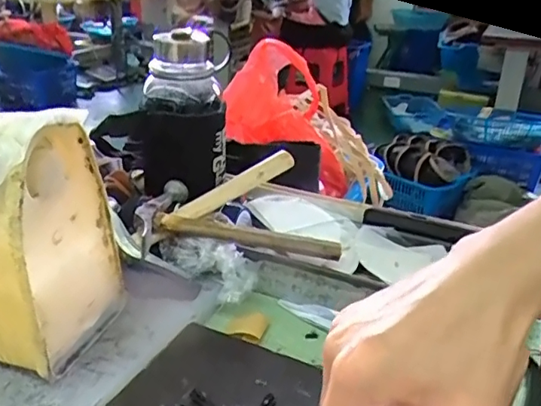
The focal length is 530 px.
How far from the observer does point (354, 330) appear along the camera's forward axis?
0.223 m

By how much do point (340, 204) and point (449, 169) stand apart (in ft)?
4.717

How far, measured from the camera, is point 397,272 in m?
0.576

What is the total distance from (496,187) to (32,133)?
204.6 centimetres

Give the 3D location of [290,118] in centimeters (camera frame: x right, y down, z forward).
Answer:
(3.7, -15.9, 100.1)

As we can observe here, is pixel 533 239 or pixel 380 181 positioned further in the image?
pixel 380 181

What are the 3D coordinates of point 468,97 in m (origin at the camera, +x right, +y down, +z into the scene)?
(0.864, -0.459, 2.329)

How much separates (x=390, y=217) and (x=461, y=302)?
42.0 cm

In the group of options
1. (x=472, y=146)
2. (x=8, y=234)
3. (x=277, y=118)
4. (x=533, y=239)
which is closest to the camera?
(x=533, y=239)

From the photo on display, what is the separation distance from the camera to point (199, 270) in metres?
0.566

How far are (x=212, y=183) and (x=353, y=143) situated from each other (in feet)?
1.446

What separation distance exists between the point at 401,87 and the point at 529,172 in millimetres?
639

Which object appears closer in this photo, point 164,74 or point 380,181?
point 164,74

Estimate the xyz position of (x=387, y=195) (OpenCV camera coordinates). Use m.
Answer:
(0.234, -0.014, 1.063)

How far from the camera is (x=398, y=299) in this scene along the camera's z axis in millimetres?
230

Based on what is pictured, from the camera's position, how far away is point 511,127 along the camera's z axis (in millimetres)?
2011

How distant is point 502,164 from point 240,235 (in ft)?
5.941

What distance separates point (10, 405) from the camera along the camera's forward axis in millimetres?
415

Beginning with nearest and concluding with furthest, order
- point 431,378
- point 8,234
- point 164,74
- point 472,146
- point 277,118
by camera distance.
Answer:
1. point 431,378
2. point 8,234
3. point 164,74
4. point 277,118
5. point 472,146

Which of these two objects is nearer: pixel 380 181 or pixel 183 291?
pixel 183 291

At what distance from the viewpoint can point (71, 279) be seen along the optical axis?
455 mm

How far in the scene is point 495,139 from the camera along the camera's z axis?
203.1cm

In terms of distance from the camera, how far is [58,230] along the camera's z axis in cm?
43.6
